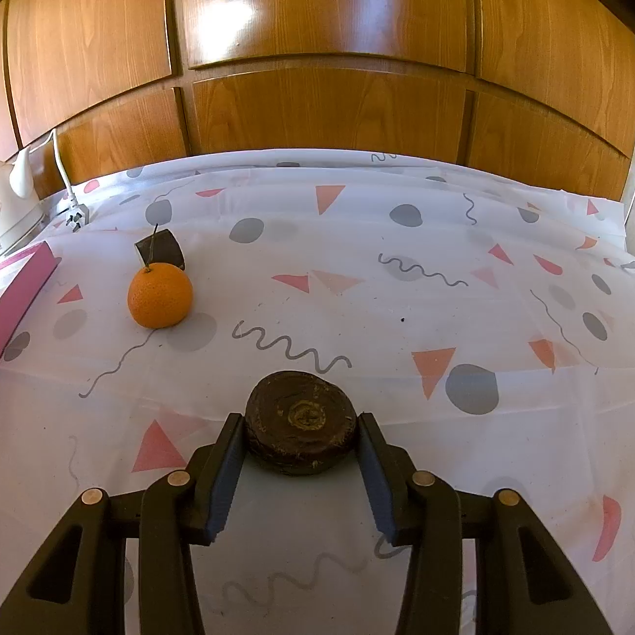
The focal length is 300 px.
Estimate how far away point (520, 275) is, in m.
0.193
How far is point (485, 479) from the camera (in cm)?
9.9
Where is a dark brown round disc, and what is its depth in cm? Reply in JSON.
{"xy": [299, 428], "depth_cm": 10.4}
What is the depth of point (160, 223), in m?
0.251
